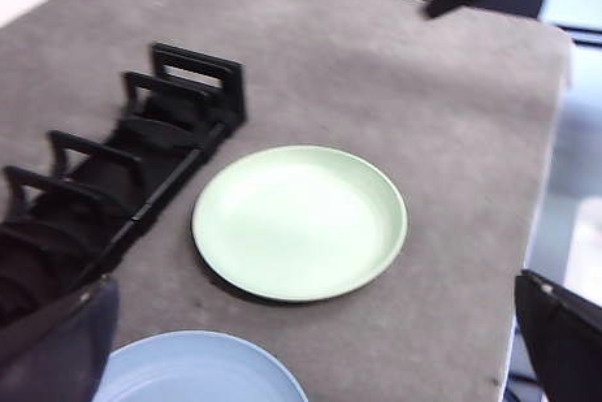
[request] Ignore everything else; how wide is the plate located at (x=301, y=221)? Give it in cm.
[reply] 20.2 cm
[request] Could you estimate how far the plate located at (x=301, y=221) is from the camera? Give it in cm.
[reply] 58.0 cm
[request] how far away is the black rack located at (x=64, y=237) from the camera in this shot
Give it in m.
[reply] 0.529 m
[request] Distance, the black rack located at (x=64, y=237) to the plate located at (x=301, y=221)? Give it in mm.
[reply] 216 mm
